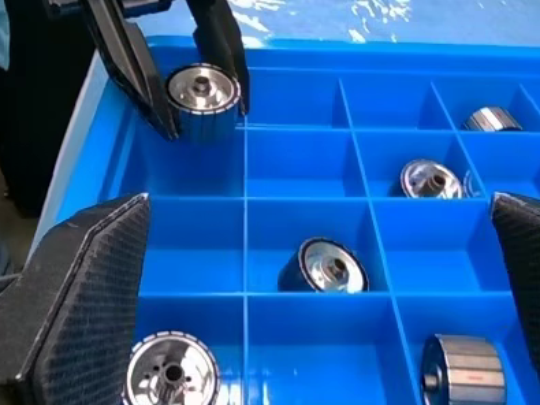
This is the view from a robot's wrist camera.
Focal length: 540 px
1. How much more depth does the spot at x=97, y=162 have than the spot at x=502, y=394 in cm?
About 4.0 cm.
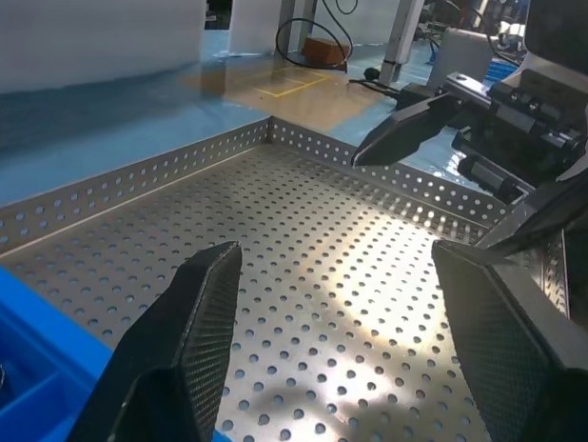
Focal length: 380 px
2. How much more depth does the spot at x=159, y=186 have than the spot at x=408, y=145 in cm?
About 20.2 cm.
